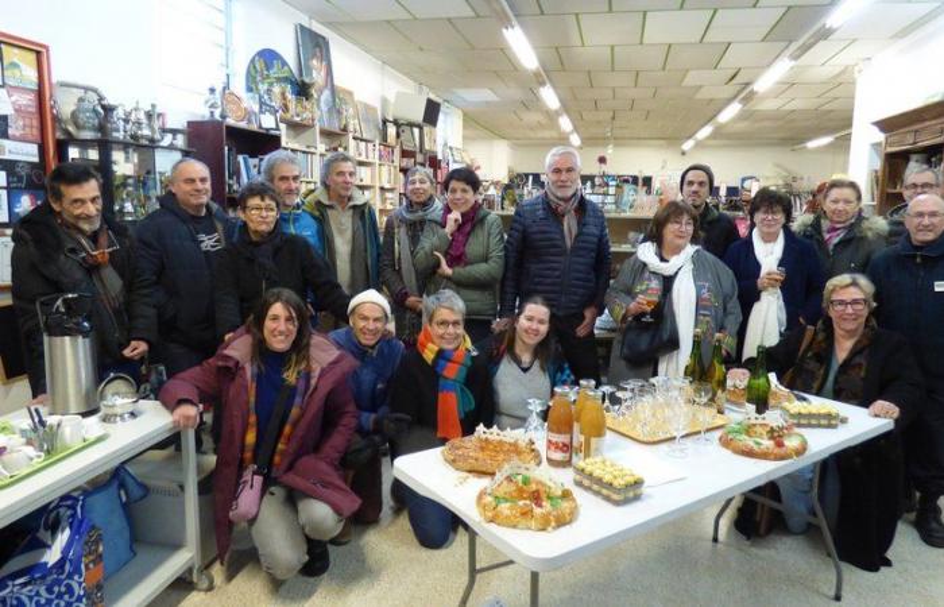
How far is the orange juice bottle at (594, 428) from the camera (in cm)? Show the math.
Edge pixels: (593, 391), (593, 457)
Actual span ≈ 19.3 cm
Span in pixels = 457 − 391 = 66 px
Focal length ≈ 600 px
Depth = focal length × actual span / span in pixels = 600 × 19.3 / 66 = 175.5 cm
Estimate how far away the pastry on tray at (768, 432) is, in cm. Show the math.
Edge pixels: (719, 441), (807, 441)
Actual span ≈ 27.8 cm
Span in pixels = 807 − 719 = 88 px
Depth = focal length × actual span / span in pixels = 600 × 27.8 / 88 = 189.5 cm
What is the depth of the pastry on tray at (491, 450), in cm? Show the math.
Edge pixels: (442, 448), (541, 454)
Actual span ≈ 29.3 cm
Span in pixels = √((541 − 442)² + (454 − 448)²) = 99 px
Depth = focal length × actual span / span in pixels = 600 × 29.3 / 99 = 177.6 cm
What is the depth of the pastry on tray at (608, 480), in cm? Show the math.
Edge pixels: (575, 462), (640, 495)
Actual span ≈ 19.1 cm
Span in pixels = √((640 − 575)² + (495 − 462)²) = 73 px
Depth = focal length × actual span / span in pixels = 600 × 19.1 / 73 = 157.0 cm
